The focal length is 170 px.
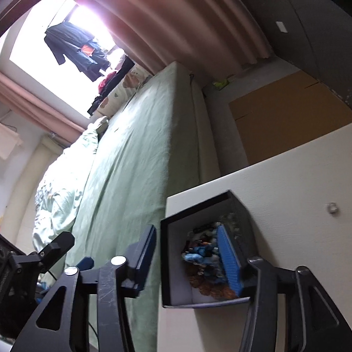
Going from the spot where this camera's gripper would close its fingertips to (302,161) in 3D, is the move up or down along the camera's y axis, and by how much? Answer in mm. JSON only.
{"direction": "up", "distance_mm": 66}

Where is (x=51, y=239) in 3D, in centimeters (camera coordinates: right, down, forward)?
(-65.4, 31.1, 64.2)

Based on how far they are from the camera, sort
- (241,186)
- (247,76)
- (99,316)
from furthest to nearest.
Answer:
(247,76), (241,186), (99,316)

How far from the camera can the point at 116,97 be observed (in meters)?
1.533

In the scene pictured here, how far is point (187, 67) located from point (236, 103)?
0.561 metres

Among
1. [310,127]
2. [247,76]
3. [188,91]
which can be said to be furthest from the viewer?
[247,76]

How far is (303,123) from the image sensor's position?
612 mm

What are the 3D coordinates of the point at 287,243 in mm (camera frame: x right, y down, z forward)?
(120, 71, 140)

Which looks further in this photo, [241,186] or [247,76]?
[247,76]

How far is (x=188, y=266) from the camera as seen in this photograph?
191 millimetres

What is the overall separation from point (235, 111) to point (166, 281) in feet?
3.602

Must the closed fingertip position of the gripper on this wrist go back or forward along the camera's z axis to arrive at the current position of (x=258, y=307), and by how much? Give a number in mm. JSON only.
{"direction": "back", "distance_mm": 85}

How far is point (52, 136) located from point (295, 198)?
8.247ft

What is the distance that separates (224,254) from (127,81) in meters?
1.702

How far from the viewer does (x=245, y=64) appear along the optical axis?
1143 millimetres

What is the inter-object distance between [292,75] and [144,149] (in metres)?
1.139

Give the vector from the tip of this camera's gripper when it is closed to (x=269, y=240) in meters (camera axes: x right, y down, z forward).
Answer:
(0.096, 0.028, 0.030)

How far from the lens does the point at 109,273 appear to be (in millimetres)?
65

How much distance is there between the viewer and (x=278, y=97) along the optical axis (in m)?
0.806

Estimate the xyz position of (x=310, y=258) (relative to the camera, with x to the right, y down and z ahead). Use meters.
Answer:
(0.136, 0.082, 0.113)

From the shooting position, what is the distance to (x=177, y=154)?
0.460m

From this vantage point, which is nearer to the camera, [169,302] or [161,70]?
[169,302]

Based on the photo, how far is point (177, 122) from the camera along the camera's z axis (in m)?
0.556

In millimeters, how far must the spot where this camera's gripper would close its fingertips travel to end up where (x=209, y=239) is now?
58

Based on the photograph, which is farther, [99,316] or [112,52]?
[112,52]

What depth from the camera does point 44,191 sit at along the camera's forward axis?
0.902 m

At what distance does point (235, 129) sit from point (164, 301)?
0.961 metres
